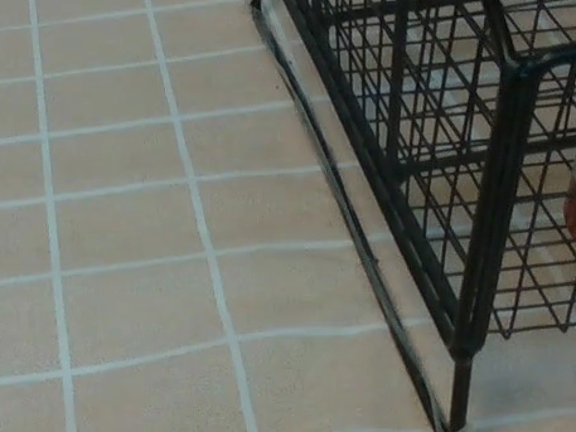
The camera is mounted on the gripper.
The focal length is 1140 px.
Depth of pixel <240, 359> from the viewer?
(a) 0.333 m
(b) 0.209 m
a
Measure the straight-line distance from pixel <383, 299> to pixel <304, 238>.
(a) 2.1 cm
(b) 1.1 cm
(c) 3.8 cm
c
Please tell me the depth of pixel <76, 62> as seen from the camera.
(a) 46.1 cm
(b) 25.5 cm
a
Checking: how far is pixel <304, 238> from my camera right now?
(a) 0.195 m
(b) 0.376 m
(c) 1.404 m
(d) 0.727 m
b
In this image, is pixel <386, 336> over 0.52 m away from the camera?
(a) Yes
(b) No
b
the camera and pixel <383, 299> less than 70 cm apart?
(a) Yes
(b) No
a
